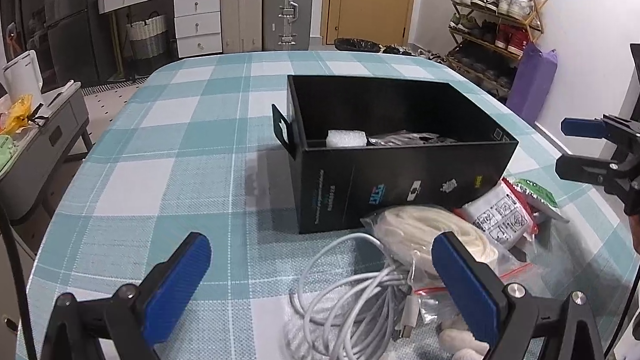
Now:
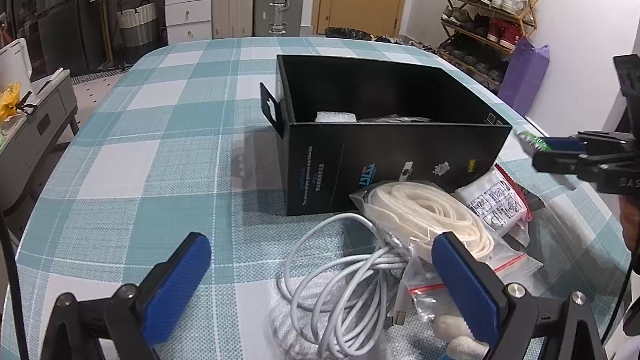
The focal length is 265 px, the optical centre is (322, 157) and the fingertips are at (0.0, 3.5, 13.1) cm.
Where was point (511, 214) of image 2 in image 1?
[516, 228]
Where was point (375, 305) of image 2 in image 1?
[384, 319]
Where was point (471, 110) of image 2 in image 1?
[479, 125]
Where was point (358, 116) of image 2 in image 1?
[368, 134]
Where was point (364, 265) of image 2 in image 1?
[373, 282]
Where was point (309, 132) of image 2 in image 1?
[321, 156]
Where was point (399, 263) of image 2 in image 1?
[406, 279]
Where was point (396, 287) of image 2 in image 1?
[403, 301]
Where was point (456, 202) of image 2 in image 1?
[462, 221]
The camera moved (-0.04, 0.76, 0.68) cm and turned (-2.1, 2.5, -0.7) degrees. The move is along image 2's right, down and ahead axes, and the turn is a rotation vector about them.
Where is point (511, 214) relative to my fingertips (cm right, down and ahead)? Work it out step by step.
Match in image 1: (516, 228)
Lens distortion: too large to triangulate
Depth by eye ≈ 15.7 cm
Right of the camera ≈ 14.1 cm
Down from the camera ≈ 4.2 cm
Offset = (right, down, depth) - fingertips = (14.1, 4.2, 15.7) - (0.0, 3.5, 13.1) = (14.1, 0.7, 2.6) cm
Between the fingers? no
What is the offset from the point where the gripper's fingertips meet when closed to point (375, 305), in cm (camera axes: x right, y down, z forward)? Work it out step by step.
Match in image 1: (384, 319)
Lens distortion: too large to triangulate
Depth by eye ≈ 11.8 cm
Right of the camera ≈ 2.7 cm
Down from the camera ≈ 7.6 cm
Offset = (right, down, depth) - fingertips = (2.7, 7.6, 11.8) - (0.0, 3.5, 13.1) = (2.7, 4.1, -1.3) cm
Between the fingers? no
